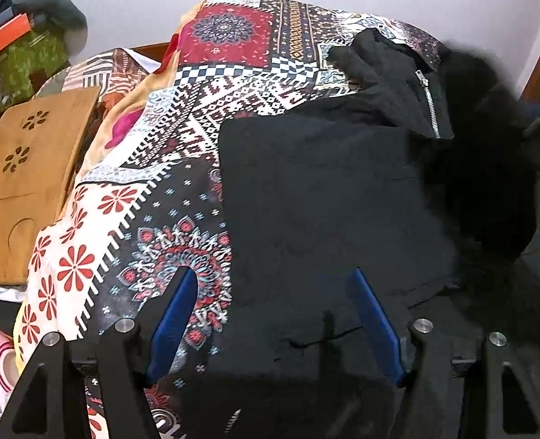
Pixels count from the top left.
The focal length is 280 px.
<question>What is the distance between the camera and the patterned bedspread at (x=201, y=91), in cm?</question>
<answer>37.4 cm</answer>
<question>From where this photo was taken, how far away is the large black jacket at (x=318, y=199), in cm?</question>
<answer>23.4 cm</answer>
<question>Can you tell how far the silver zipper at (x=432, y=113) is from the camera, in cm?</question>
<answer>30.6 cm</answer>
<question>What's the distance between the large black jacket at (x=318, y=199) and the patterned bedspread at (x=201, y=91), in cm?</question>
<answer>26.7 cm</answer>
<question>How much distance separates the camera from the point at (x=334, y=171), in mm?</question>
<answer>253 mm</answer>
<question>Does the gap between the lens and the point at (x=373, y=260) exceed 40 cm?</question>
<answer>No</answer>
